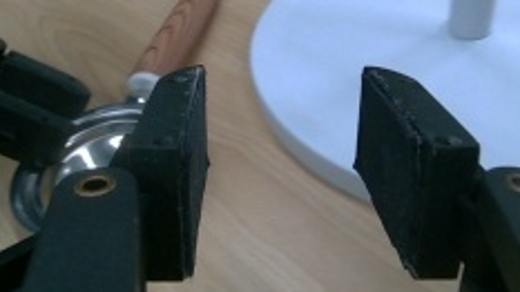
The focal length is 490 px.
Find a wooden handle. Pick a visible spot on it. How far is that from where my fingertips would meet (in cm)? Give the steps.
Where the fingertips would meet: at (293, 119), depth ≈ 11.2 cm
Wooden handle: at (175, 41), depth ≈ 24.8 cm
Forward = object depth - fingertip depth = 24.8 - 11.2 = 13.6 cm
Right of the fingertips ≈ -5.0 cm
Down from the fingertips ≈ -3.2 cm
Total distance = √(forward² + right² + down²) = √(13.6² + (-5.0)² + (-3.2)²) = 14.8 cm
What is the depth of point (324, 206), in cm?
17.8
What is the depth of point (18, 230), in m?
0.192
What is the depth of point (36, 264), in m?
0.056
